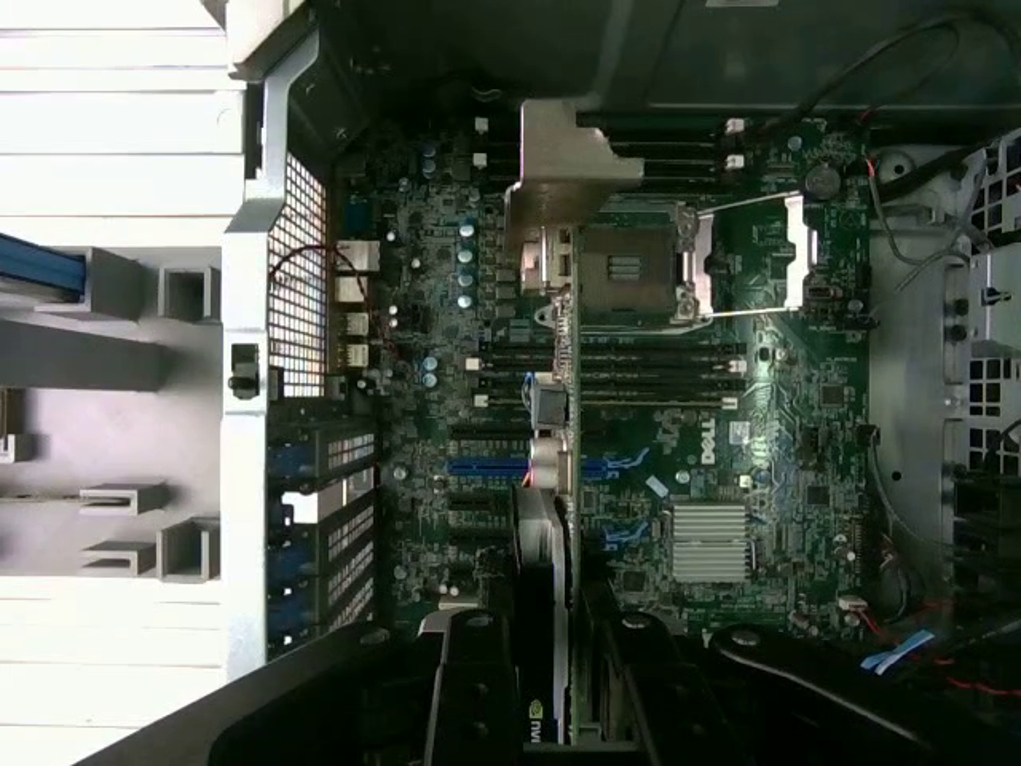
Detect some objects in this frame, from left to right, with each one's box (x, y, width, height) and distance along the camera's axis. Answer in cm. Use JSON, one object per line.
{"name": "green motherboard", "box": [340, 121, 528, 517], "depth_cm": 36.5}
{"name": "silver heatsink", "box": [672, 503, 78, 79], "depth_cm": 36.1}

